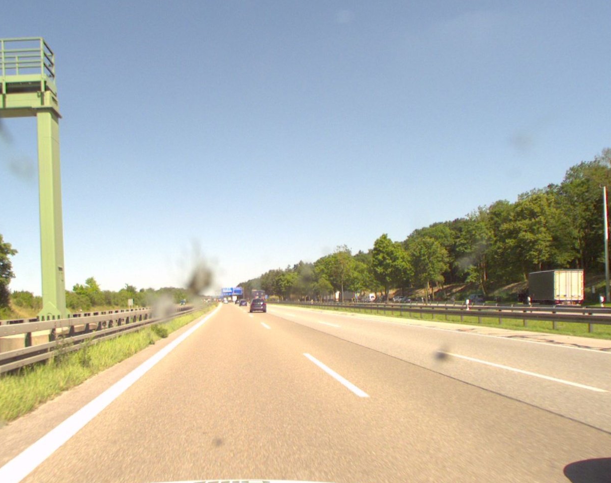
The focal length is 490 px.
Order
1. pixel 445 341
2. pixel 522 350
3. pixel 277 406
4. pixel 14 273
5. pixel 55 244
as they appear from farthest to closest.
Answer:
pixel 14 273 → pixel 445 341 → pixel 522 350 → pixel 55 244 → pixel 277 406

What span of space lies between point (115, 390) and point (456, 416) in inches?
203

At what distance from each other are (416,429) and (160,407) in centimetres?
328

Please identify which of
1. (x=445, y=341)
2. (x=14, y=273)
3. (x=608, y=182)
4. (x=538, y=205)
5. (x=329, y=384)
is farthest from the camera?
(x=538, y=205)

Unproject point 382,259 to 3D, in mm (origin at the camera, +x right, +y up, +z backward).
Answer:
(10672, -2781, -73894)

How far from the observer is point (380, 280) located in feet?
246

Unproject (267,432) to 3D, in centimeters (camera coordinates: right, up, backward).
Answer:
(-43, -207, -519)

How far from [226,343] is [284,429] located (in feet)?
36.3

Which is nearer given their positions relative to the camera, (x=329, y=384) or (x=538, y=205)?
(x=329, y=384)

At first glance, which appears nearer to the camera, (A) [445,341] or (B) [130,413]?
(B) [130,413]

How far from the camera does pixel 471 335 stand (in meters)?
18.8

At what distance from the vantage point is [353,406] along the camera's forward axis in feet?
22.0

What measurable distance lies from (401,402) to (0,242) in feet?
192

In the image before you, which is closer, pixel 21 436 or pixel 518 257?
pixel 21 436

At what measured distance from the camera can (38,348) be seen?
828 centimetres

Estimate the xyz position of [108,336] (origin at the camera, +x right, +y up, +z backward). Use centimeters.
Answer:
(-564, -266, -1306)

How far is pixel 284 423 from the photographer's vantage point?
18.2ft

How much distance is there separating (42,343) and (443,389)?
282 inches

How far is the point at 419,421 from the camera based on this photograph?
5.85 meters

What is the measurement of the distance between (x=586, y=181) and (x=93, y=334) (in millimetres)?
84962

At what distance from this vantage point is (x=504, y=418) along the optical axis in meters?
6.16

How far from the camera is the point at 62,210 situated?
13.1 m

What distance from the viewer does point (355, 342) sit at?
16177 millimetres
